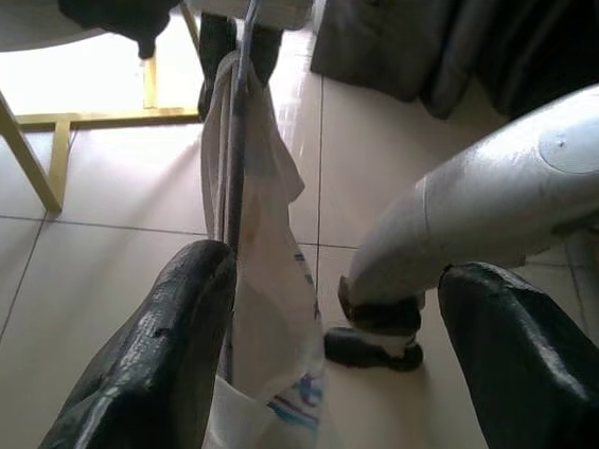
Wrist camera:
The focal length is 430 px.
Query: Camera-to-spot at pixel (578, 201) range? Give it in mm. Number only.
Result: 244
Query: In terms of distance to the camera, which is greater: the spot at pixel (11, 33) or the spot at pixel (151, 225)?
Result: spot at pixel (151, 225)
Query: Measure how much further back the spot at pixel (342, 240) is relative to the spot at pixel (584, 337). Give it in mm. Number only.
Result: 863
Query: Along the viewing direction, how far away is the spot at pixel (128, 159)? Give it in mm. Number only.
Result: 967
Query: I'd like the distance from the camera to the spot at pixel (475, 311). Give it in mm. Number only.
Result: 86
